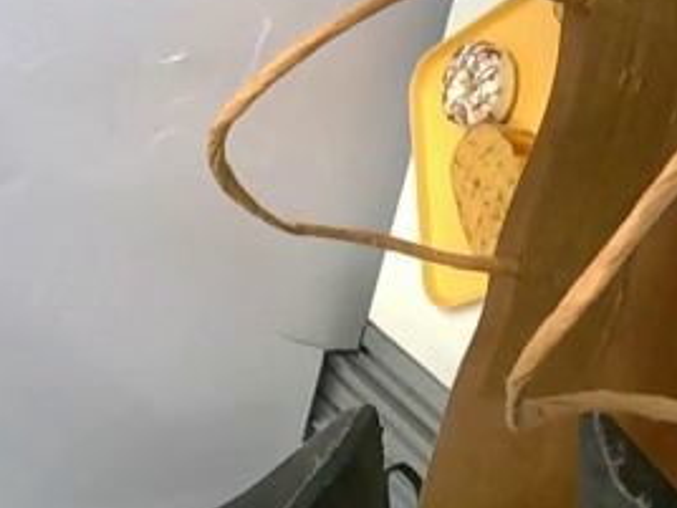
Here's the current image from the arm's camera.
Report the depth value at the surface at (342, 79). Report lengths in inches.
~34.2 in
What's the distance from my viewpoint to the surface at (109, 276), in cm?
~84.0 cm
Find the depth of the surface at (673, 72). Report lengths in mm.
~273 mm
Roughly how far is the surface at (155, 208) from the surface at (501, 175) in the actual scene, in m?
~0.287 m
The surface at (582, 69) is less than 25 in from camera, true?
Yep
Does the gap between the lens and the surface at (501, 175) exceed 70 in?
Nope
